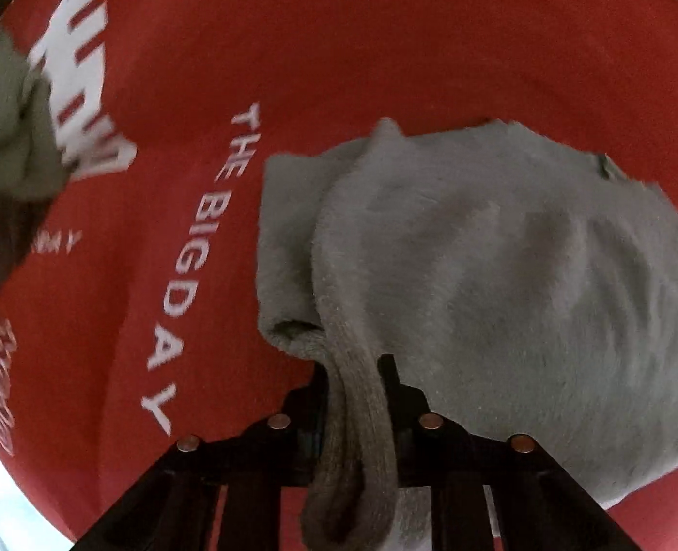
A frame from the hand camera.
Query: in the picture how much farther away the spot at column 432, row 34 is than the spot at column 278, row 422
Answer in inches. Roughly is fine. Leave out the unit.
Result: 3
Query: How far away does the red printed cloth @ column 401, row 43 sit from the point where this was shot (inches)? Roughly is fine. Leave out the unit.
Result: 7
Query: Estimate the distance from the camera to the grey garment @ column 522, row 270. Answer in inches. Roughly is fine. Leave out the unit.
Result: 6
